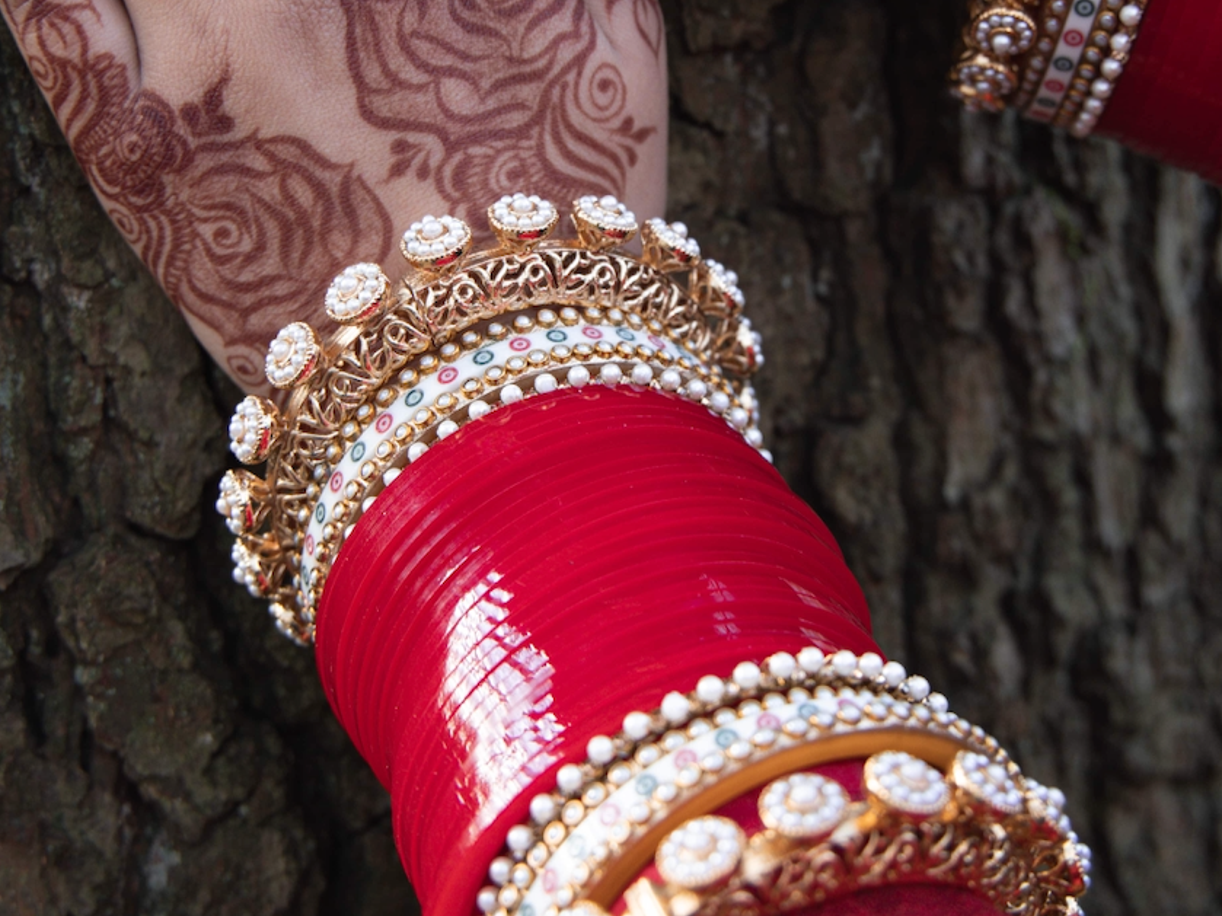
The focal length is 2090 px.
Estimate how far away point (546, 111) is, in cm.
31.8
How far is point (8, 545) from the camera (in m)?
0.330
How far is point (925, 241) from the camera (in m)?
0.393
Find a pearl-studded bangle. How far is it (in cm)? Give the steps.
Location: (465, 341)
Edge pixels: (223, 488), (696, 252)
Size in the image = √((696 − 223)² + (488 − 252)²) = 529 px
True size ≈ 7.5 cm
Depth = focal length × true size ÷ size in the image = 2090 × 7.5 ÷ 529 = 29.6 cm
